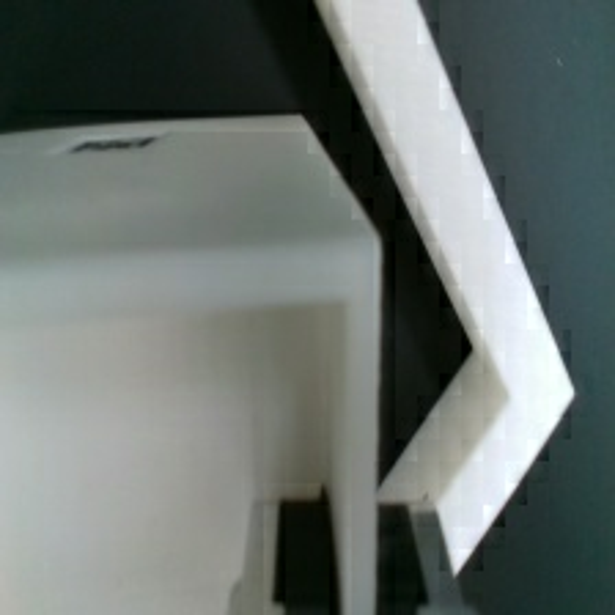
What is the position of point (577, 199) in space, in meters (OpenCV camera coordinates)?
(0.112, -0.025, 0.184)

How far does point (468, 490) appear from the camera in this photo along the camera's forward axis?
16.7cm

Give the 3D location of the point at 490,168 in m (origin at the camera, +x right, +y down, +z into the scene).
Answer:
(0.073, -0.031, 0.178)

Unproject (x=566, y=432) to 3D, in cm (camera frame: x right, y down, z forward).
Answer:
(11.8, 3.4, 20.2)

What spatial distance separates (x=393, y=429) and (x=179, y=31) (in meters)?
0.125

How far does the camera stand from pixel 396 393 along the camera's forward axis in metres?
0.188

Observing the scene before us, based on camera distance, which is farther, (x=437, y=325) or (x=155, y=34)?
(x=437, y=325)

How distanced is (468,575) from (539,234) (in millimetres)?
96

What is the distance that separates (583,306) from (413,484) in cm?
8.9

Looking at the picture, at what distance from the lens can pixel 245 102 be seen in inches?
6.41

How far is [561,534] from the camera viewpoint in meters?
0.211

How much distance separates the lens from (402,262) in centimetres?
17.9

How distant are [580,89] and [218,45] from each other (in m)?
0.144

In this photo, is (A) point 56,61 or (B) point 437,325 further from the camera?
(B) point 437,325

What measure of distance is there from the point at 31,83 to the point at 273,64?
8.6cm

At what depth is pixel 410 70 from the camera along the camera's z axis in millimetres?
138

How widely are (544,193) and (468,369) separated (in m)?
0.052

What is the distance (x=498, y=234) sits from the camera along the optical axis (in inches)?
5.95

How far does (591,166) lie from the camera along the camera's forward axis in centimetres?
18.2

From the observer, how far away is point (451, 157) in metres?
0.144
